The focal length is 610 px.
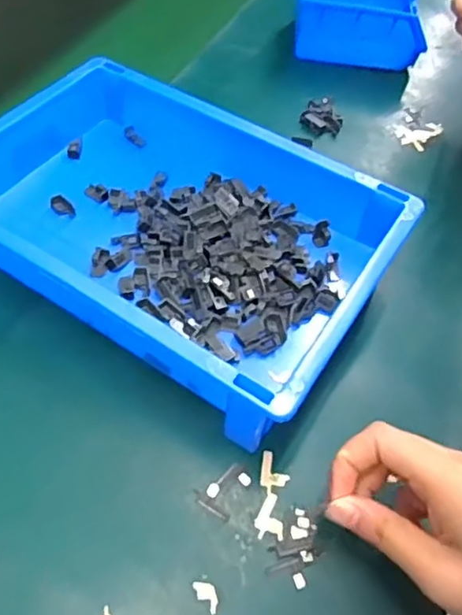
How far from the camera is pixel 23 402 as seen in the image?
0.384 meters

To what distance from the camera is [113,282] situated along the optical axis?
17.13 inches

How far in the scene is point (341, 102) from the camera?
601 mm

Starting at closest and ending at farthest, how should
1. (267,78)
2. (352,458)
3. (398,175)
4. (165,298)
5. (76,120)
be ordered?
1. (352,458)
2. (165,298)
3. (76,120)
4. (398,175)
5. (267,78)

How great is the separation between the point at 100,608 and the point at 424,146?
18.73 inches

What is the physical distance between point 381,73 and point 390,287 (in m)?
0.279

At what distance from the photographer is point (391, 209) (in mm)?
446

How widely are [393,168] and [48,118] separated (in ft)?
1.031

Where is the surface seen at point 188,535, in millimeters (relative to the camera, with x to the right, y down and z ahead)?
(-25, 130, 357)

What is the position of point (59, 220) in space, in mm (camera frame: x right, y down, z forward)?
(-134, -68, 465)

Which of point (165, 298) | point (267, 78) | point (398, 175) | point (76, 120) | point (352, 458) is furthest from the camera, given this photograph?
point (267, 78)

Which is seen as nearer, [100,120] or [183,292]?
[183,292]

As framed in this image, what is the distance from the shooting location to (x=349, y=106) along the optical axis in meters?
0.606

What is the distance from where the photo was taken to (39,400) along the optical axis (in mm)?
385

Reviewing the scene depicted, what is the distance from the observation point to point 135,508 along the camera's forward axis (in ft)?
1.181

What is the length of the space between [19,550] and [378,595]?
7.79 inches

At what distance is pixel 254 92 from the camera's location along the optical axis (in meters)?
0.608

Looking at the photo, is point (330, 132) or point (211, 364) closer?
point (211, 364)

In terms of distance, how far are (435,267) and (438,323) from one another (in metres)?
0.060

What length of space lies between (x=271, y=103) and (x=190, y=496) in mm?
396

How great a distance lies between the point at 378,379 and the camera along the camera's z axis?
1.435 feet

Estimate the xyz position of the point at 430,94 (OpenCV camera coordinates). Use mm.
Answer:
(266, -285, 810)

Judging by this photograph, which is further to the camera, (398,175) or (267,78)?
(267,78)
